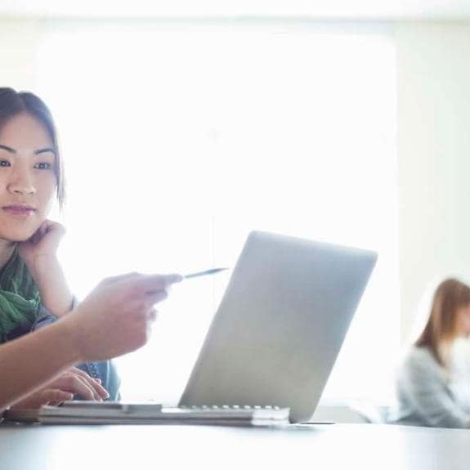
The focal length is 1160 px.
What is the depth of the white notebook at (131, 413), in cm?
148.2
